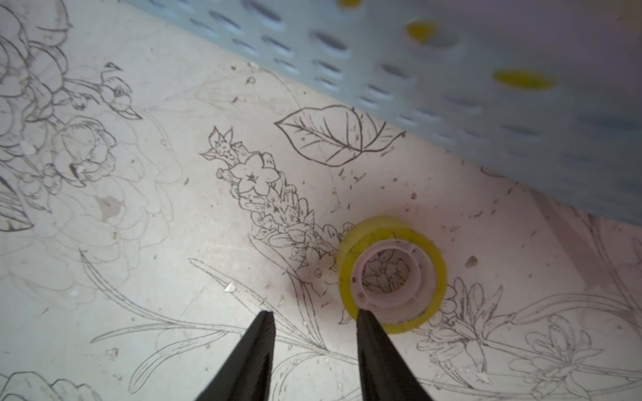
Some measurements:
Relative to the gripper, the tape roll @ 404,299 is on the right.
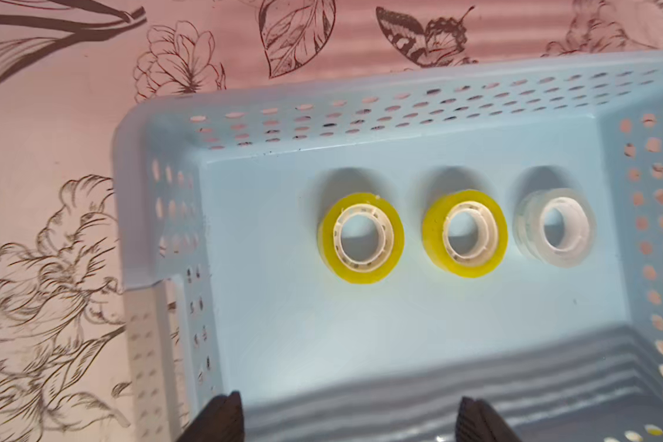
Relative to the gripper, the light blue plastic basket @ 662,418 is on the right.
